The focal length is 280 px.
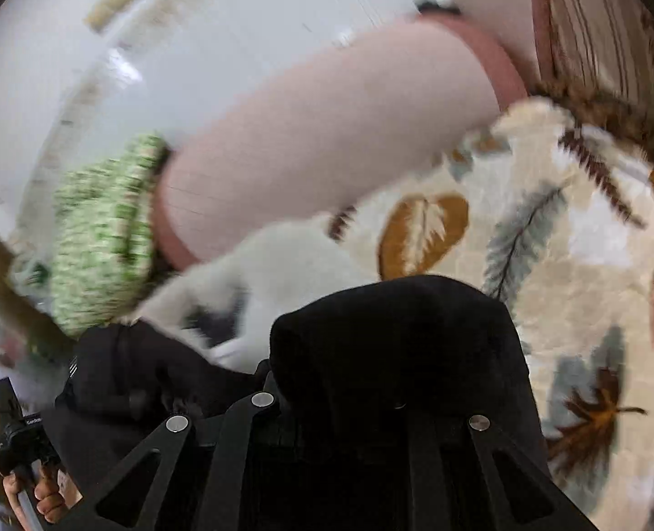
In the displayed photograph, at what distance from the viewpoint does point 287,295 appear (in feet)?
0.803

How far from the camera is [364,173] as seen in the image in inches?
16.45

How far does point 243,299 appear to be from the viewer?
27.5 centimetres

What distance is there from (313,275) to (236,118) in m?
0.379

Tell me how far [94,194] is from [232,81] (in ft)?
1.602

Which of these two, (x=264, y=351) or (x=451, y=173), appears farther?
(x=451, y=173)

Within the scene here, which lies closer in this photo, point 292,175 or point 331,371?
point 331,371

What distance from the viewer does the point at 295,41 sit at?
49.2 centimetres

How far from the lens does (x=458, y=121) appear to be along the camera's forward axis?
14.52 inches

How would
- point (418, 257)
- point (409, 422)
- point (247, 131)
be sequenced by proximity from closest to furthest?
1. point (409, 422)
2. point (418, 257)
3. point (247, 131)

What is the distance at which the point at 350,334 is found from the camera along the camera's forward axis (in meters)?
0.076

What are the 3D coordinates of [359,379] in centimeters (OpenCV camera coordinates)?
(0.9, 3.2, 7.3)

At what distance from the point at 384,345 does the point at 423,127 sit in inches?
16.02

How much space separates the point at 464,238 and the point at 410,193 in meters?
0.128

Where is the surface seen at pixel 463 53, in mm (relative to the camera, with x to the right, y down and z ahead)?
(229, -357, 327)

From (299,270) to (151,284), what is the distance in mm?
485

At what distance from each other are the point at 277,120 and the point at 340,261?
289 millimetres

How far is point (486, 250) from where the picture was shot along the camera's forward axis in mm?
253

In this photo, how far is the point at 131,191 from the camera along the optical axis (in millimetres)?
468

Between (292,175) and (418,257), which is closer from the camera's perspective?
(418,257)

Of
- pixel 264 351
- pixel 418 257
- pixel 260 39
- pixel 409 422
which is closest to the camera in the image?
pixel 409 422

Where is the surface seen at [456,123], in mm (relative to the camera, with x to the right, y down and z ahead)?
(206, -227, 371)

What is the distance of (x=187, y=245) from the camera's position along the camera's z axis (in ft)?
1.604
